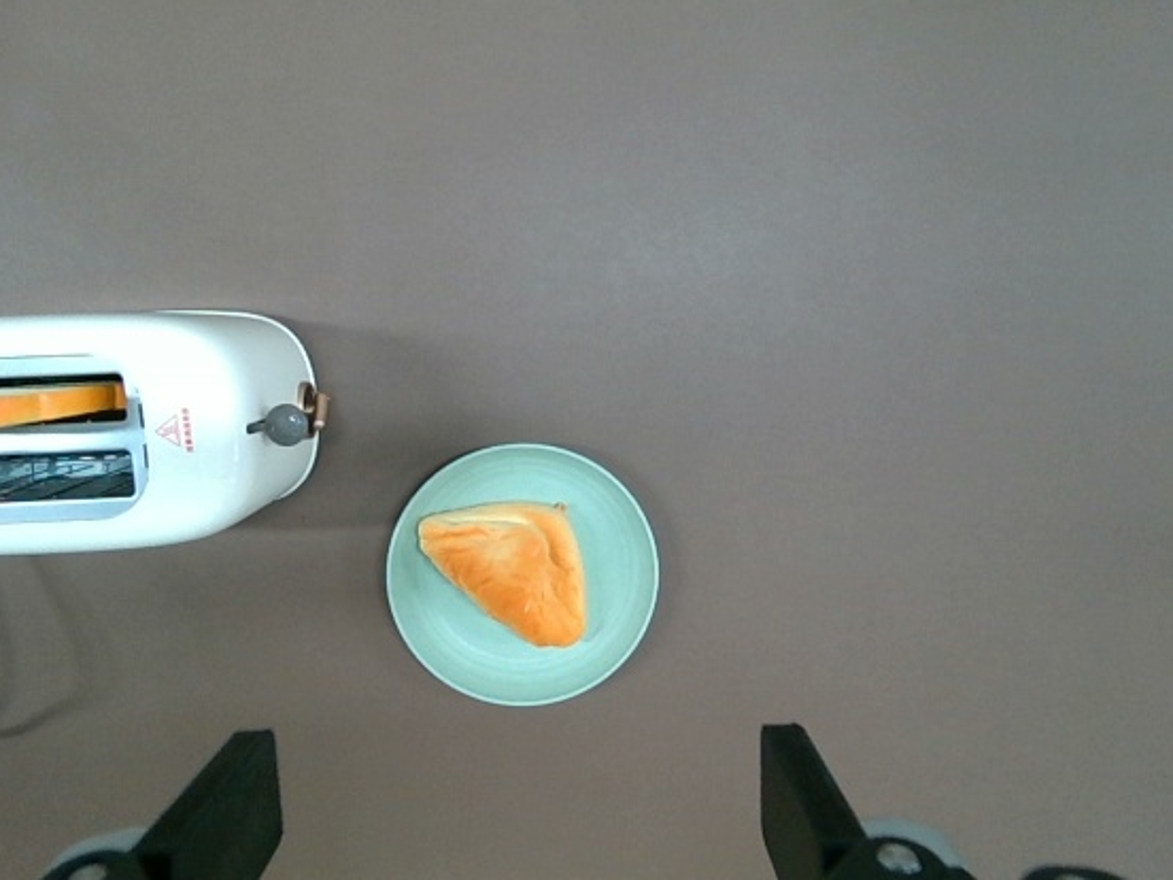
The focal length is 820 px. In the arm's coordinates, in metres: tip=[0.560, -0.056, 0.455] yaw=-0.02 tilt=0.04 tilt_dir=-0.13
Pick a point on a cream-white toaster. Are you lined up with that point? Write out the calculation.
Cream-white toaster: at (92, 432)
Where the gripper would land: (543, 430)
Error right in the image ≈ -0.243 m
Error up in the image ≈ 0.026 m
Image right, in the arm's axes = (cos(yaw), sin(yaw)) = (cos(-0.02), sin(-0.02)) = (1.000, -0.020)
Image up, in the arm's axes = (-sin(yaw), cos(yaw)) = (0.020, 1.000)
Move = error right × image right + error up × image up = -0.243 × (1.000, -0.020) + 0.026 × (0.020, 1.000) = (-0.242, 0.031) m
New position = tip + move = (0.560, -0.056) + (-0.242, 0.031) = (0.318, -0.025) m
Distance to move = √((-0.242)² + 0.031²) = 0.244 m
Lined up (within 0.02 m)? 0.244 ≥ 0.02, so no
